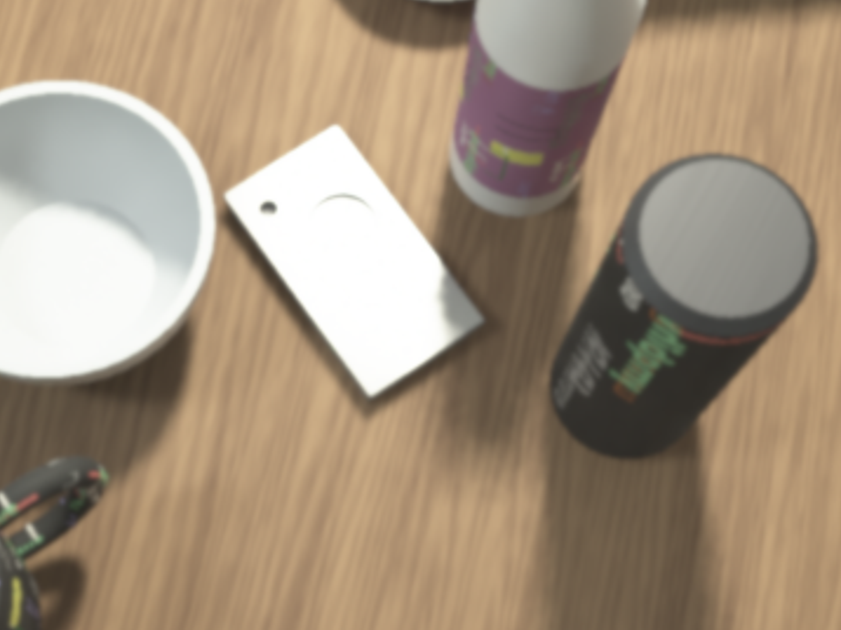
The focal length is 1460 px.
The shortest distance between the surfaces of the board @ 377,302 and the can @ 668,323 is 2.7cm.
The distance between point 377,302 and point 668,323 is 14.7cm.
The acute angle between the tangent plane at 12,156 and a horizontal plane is 61 degrees.
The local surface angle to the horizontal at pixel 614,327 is 90 degrees.
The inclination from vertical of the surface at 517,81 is 0 degrees.
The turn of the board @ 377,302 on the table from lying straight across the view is 54 degrees.
